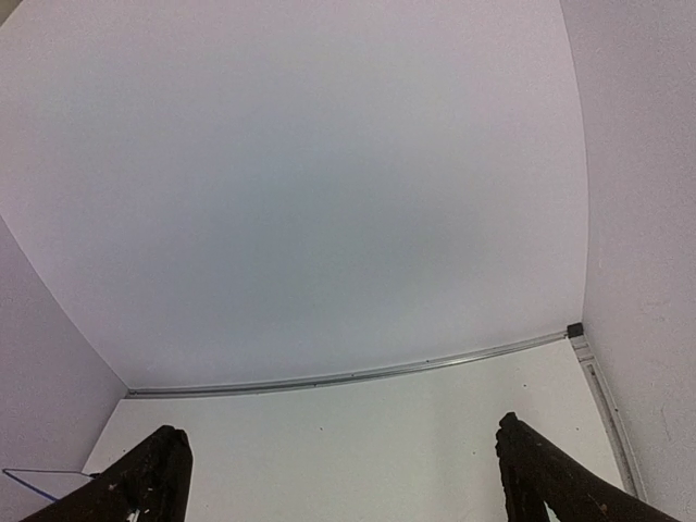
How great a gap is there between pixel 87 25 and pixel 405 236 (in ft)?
1.986

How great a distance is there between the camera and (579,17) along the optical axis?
31.1 centimetres

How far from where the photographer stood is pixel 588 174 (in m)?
0.449

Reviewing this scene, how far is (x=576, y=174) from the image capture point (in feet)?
1.499

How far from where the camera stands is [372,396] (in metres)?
0.654

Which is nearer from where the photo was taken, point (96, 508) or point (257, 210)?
point (96, 508)

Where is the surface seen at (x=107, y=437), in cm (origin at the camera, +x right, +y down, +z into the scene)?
(-60.1, 45.4, 76.1)

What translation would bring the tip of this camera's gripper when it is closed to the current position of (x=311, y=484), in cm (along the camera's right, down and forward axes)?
(-5.0, 31.1, 43.9)

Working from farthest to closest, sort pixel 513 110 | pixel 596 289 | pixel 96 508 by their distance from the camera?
1. pixel 596 289
2. pixel 513 110
3. pixel 96 508

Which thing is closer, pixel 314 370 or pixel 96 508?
pixel 96 508

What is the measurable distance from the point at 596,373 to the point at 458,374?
9.71 inches

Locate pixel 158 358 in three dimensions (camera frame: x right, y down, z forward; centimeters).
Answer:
(-44.3, 23.6, 81.5)

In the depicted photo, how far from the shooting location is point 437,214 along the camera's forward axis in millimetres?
527

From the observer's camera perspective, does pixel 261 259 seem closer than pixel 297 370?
Yes

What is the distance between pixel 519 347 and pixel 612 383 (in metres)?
0.192

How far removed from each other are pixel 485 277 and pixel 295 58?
434 millimetres

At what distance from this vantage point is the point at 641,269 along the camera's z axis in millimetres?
350

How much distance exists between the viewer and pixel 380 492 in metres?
0.487

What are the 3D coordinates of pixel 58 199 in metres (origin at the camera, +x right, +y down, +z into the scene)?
(-0.565, -0.123, 0.596)

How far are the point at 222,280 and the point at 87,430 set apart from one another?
618 mm

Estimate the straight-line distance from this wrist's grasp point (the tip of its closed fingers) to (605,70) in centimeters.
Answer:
44.7

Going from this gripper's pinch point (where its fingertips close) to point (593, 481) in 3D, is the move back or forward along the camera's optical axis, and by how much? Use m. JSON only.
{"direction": "back", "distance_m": 0.038}

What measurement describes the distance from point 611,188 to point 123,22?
71.3cm

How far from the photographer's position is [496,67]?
399 millimetres

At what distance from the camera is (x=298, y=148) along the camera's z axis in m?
0.496

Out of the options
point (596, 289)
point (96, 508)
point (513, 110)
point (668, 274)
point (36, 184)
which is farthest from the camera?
point (36, 184)

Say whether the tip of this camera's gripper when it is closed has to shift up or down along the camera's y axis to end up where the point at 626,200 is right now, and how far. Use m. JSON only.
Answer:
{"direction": "up", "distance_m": 0.124}
